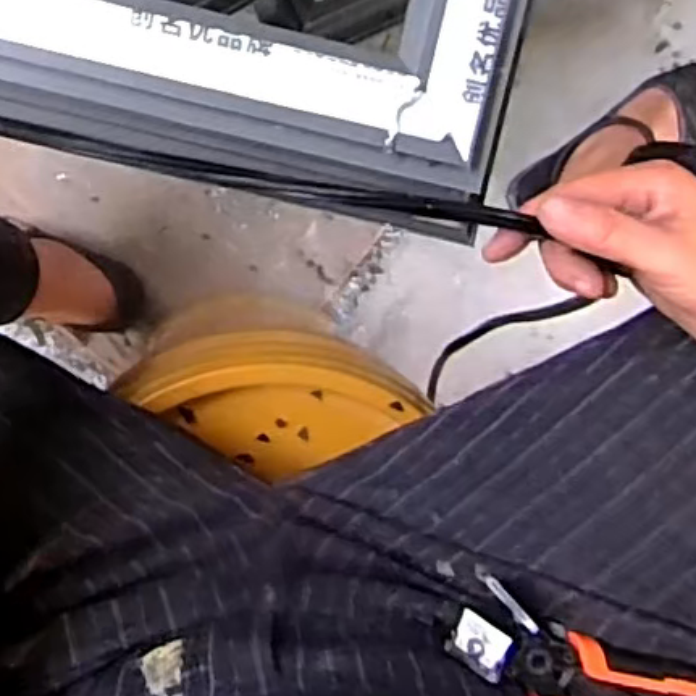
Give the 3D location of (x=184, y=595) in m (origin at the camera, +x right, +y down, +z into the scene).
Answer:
(-0.080, 0.119, 0.454)

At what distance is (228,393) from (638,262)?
26.7 cm

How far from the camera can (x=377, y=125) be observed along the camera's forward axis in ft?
1.23

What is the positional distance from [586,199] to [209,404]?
10.68 inches

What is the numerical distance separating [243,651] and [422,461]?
0.502 feet

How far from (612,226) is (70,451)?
0.29m

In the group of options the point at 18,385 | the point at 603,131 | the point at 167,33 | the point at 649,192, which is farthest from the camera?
the point at 603,131

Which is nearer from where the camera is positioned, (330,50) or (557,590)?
(330,50)

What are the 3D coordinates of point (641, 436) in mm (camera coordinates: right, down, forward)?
(146, 43, 488)

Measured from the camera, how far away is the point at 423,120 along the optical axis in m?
0.38

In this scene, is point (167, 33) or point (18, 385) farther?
point (18, 385)

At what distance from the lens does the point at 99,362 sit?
0.91 metres

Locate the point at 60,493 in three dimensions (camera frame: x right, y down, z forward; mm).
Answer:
(-151, 75, 475)

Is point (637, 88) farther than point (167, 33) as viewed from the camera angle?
Yes

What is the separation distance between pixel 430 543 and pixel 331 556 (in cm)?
5.3

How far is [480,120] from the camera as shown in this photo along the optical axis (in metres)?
0.38

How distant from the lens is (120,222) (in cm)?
89.2

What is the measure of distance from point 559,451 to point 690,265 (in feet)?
0.42

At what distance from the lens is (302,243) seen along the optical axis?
896 millimetres

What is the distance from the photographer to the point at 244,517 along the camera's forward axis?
518mm

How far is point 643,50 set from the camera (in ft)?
3.11

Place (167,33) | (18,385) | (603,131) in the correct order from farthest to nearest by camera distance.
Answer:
(603,131) → (18,385) → (167,33)

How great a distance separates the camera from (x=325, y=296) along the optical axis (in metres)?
0.93
